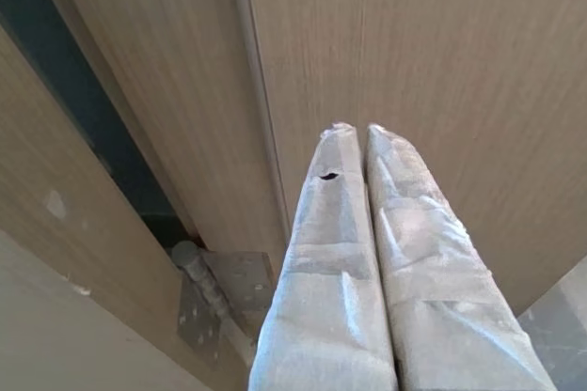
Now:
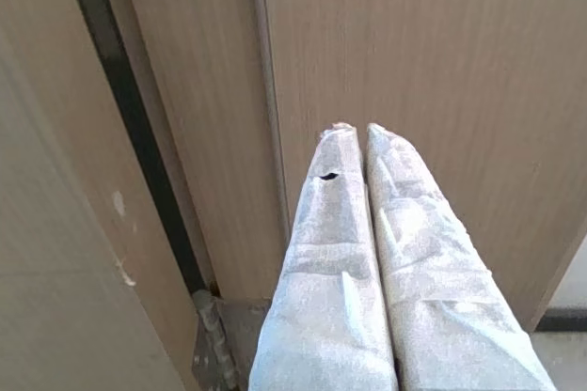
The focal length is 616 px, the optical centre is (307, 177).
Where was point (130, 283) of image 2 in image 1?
[84, 292]
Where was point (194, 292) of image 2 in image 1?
[174, 248]
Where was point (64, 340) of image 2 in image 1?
[19, 329]
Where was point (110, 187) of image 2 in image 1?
[40, 191]
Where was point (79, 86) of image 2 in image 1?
out of view
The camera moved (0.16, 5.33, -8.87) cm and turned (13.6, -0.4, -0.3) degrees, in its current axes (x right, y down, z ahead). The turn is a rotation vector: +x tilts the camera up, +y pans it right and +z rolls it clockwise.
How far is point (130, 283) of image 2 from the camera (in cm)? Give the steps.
Same point in image 1: (84, 292)
Lens distortion: small
Corrected for the turn = (84, 292) rotated by (-13.6, 0.4, 0.3) degrees = (71, 452)
Disparity in y = 452 − 283 = 169 px
Pixels from centre = 452 − 177 = 275 px
Depth = (focal length × move down − pixels from centre × move ahead) / disparity = (616 × 5.33 − 275 × (-8.87)) / 169 = (3283.28 − (-2439.25)) / 169 = 5722.53 / 169 = 33.9 cm
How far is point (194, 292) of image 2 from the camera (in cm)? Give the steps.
Same point in image 1: (174, 248)
Lens distortion: small
Corrected for the turn = (174, 248) rotated by (-13.6, 0.4, 0.3) degrees = (170, 402)
Disparity in y = 402 − 292 = 110 px
Pixels from centre = 402 − 177 = 225 px
Depth = (focal length × move down − pixels from centre × move ahead) / disparity = (616 × 5.33 − 225 × (-8.87)) / 110 = (3283.28 − (-1995.75)) / 110 = 5279.03 / 110 = 48.0 cm
